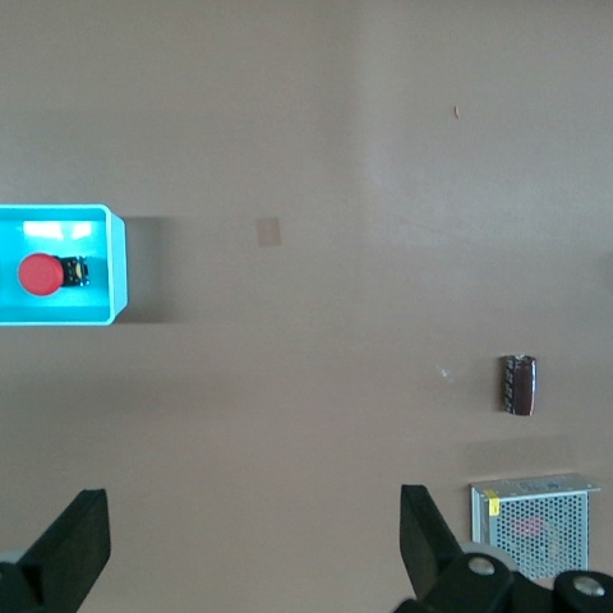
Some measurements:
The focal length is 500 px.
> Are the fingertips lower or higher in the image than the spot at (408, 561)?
Higher.
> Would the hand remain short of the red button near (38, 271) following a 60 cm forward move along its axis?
No.
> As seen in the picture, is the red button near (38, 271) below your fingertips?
No.
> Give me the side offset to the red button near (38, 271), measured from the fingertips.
8.3 in left.
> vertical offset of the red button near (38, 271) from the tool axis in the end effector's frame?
2.9 in up.
